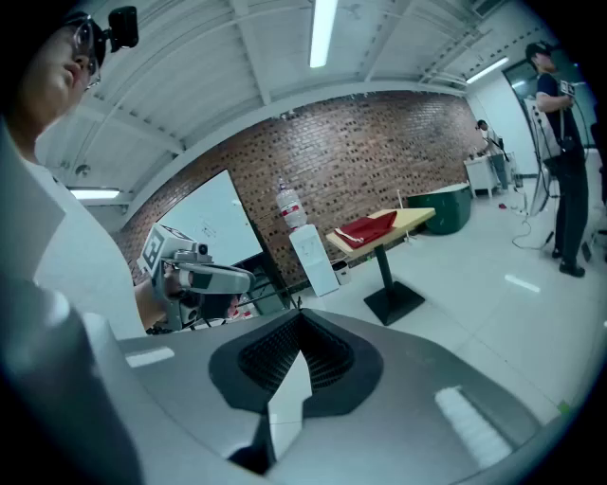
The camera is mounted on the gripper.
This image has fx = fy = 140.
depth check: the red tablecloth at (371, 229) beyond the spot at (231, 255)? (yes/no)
No.

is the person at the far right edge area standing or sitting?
They're standing.

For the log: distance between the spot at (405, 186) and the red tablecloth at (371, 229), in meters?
1.78

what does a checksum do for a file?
It lets you check whether the file's data has changed or been corrupted.

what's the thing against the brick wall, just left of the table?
It's a white water dispenser with a big bottle on top.

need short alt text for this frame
Fisheye gripper view of a brick-walled workspace

